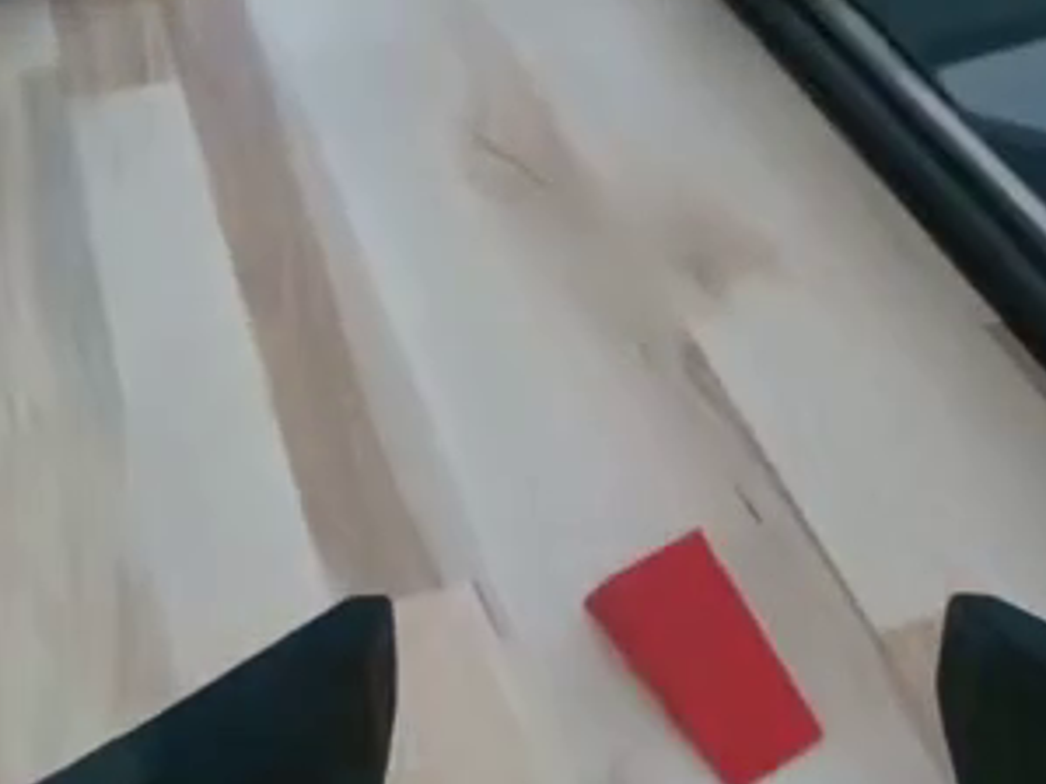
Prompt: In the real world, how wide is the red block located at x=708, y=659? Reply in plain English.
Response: Around 3 cm across.

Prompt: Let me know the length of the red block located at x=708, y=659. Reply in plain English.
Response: I'd put the red block located at x=708, y=659 at 6 cm.

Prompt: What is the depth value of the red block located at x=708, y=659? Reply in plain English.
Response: Somewhere near 28 cm.

